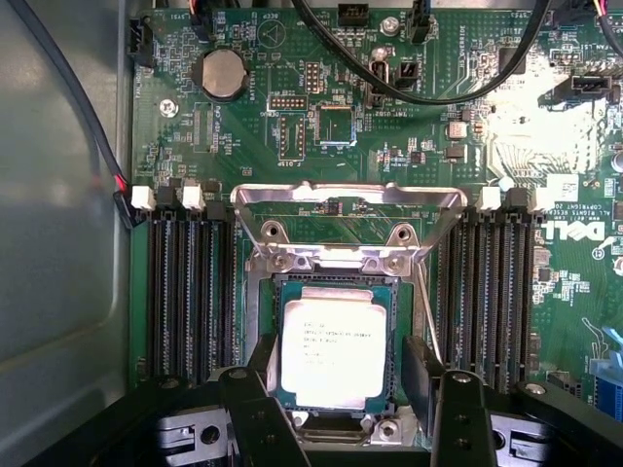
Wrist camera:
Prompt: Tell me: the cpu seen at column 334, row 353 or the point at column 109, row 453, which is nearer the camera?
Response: point at column 109, row 453

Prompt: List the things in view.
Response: There's a green circuit board, a processor in its socket, memory slots, a coin battery, cables and a black gripper.

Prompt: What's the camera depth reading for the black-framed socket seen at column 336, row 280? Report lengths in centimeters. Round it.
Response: 16

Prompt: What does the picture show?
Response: A black gripper reaches over a green circuit board inside a metal case, close to a square silver chip.

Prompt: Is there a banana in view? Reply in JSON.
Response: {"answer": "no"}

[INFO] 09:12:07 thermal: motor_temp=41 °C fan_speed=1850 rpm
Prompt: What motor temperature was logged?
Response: The logged motor temperature was 41 °C.

